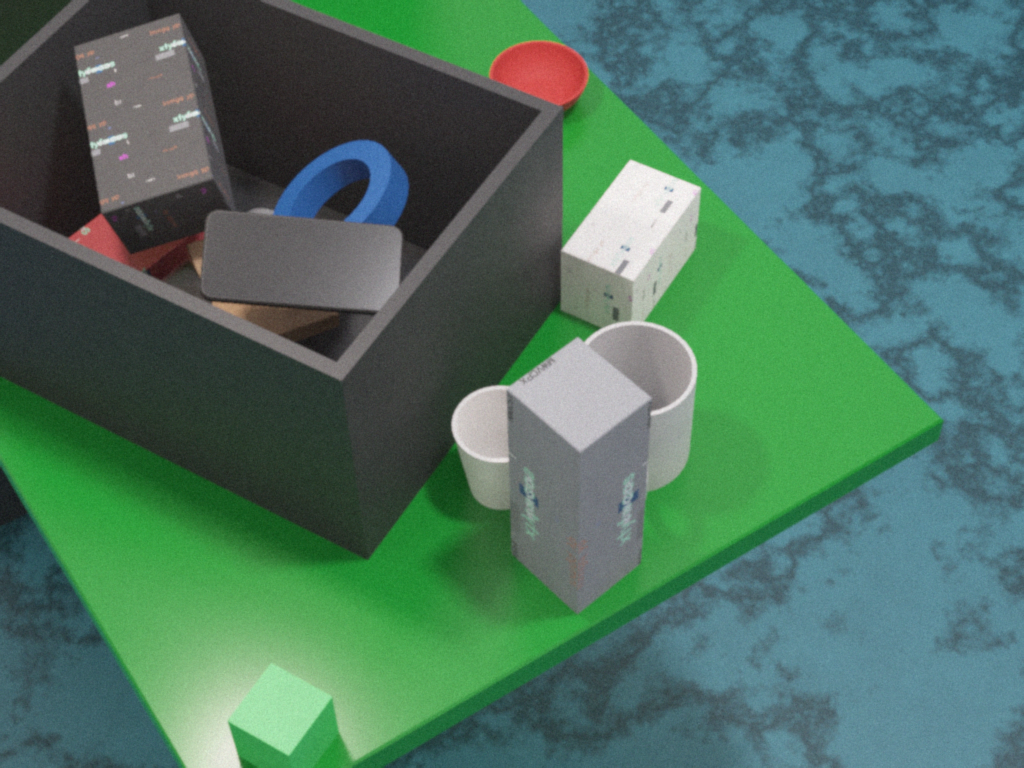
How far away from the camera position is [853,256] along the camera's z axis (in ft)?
7.985

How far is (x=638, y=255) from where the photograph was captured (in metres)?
1.481

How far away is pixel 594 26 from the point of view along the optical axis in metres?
2.724

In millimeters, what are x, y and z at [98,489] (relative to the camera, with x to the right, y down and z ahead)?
(-323, 82, 1441)

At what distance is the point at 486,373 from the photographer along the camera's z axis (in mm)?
1463

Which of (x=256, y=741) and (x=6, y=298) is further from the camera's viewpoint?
(x=6, y=298)

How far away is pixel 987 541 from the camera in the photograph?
215.5 cm

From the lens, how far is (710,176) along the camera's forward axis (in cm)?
252.9

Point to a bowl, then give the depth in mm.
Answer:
(543, 71), 1715 mm

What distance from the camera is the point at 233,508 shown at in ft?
4.683

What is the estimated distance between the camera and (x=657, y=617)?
210.0 cm

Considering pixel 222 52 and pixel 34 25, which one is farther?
pixel 34 25

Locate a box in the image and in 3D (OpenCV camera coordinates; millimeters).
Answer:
[153,133], at (-270, -188, 1387)

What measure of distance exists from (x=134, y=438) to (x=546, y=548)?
0.355 m

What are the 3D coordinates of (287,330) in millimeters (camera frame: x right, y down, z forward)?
(-173, -41, 1424)

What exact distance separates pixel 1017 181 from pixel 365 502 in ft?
4.786

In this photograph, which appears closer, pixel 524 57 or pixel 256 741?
pixel 256 741

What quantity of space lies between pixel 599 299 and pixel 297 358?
35.0 cm

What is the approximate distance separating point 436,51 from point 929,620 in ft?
2.853
